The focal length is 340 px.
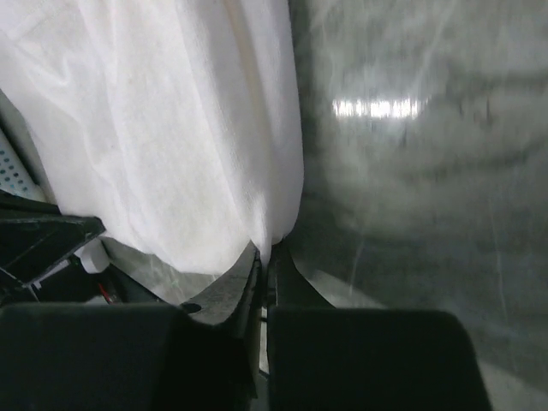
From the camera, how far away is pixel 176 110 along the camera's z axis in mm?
147

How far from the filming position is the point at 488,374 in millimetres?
112

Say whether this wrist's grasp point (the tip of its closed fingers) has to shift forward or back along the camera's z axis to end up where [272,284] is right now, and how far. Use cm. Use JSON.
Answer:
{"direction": "back", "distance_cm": 5.5}

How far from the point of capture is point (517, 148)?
2.97 inches

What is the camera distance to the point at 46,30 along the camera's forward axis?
193 millimetres

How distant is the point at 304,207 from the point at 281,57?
56mm

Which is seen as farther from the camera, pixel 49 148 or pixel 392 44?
pixel 49 148

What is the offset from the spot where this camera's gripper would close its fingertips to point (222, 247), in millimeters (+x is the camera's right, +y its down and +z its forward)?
(-24, 3, 19)

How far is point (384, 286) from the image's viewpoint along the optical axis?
12.5cm

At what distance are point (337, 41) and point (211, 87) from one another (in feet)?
0.139

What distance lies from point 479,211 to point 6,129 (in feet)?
1.853

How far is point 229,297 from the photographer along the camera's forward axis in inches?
3.22

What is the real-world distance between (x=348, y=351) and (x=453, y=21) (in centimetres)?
7.4

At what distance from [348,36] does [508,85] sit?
40 millimetres

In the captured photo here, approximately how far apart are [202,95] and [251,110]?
0.017 meters

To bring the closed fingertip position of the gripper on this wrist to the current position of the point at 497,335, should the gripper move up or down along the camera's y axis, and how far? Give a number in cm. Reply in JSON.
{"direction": "down", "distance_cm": 2.2}

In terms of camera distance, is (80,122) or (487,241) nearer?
(487,241)

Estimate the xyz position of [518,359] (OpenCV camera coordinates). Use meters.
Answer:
(0.073, 0.048, 0.102)

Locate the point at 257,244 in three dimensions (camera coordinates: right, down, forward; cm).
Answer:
(-0.9, 1.6, 13.0)

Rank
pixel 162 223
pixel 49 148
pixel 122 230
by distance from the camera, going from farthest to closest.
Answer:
pixel 49 148
pixel 122 230
pixel 162 223

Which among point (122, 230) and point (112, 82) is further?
point (122, 230)

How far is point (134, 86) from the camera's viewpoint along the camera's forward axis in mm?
156

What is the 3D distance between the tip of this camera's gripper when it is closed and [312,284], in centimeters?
2.8

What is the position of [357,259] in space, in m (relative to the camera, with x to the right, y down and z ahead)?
(0.029, 0.021, 0.127)

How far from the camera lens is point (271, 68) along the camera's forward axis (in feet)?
0.336

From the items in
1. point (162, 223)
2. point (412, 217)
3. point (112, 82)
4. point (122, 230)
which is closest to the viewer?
point (412, 217)

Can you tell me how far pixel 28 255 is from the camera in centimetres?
27.5
